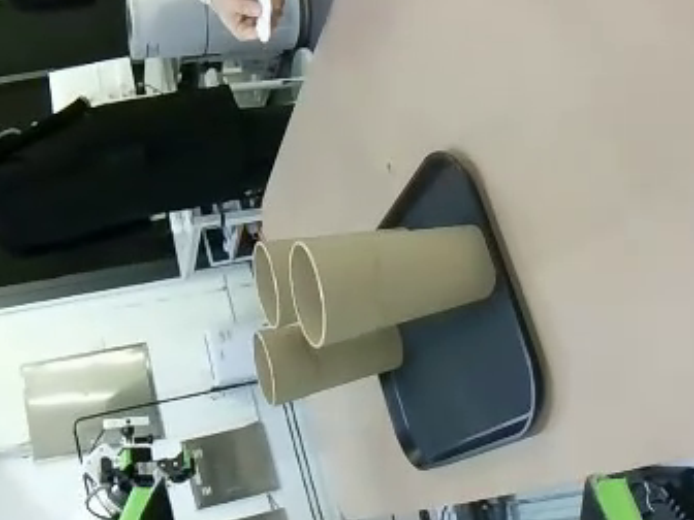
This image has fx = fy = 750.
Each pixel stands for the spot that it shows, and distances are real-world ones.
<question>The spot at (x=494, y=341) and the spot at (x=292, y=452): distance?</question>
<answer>3.9 m</answer>
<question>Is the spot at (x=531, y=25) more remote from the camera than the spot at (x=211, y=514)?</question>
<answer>no</answer>
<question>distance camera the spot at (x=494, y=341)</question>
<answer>0.6 m</answer>
